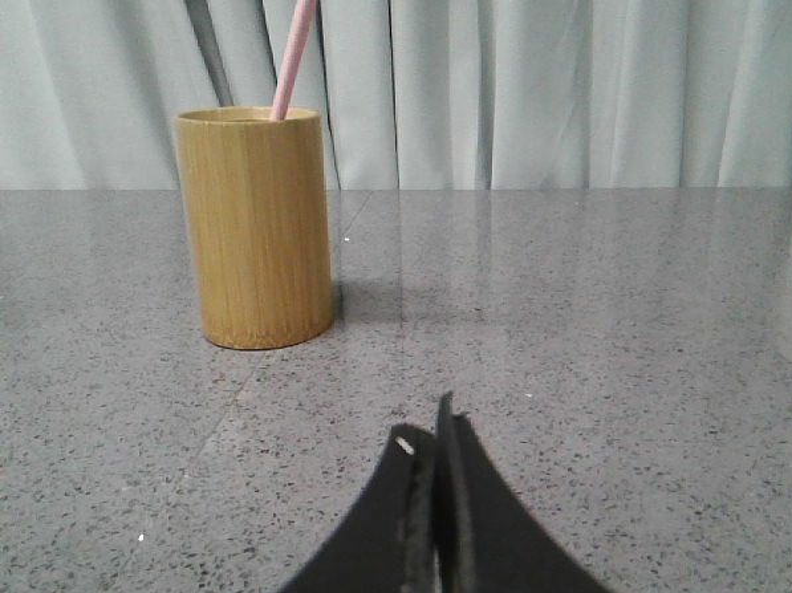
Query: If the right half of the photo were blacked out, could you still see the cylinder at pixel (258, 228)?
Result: yes
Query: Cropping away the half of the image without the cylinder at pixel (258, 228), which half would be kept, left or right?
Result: left
